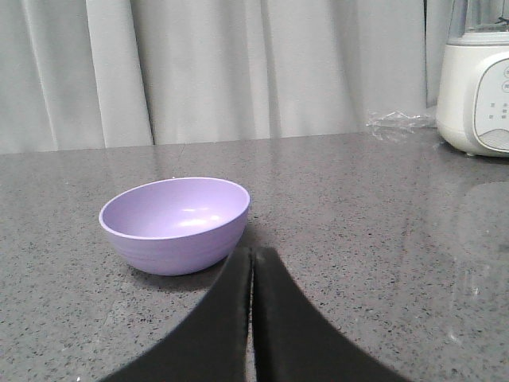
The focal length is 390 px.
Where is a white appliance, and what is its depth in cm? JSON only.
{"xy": [472, 109], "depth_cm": 56.1}
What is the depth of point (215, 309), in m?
0.082
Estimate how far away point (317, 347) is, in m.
0.069
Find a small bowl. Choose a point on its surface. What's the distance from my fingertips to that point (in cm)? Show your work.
Where the fingertips would meet: pixel (253, 277), depth: about 12.0 cm
Small bowl: pixel (172, 227), depth: about 40.3 cm
Ahead = object depth - fingertip depth = 40.3 - 12.0 = 28.3 cm
Right of the fingertips: about -8.2 cm
Down from the fingertips: about 1.9 cm
Straight-line distance = sqrt(ahead^2 + right^2 + down^2) = sqrt(28.3^2 + (-8.2)^2 + 1.9^2) = 29.5 cm
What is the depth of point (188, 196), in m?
0.415
